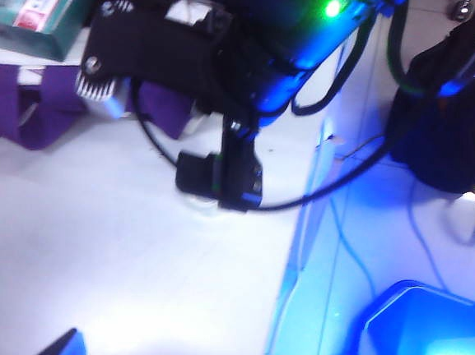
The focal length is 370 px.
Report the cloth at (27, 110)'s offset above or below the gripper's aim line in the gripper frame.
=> Move 3.1cm down.
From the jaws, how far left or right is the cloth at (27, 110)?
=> Close to 20.9cm to the left.
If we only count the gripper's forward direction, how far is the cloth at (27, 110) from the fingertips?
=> It's 27.8cm.
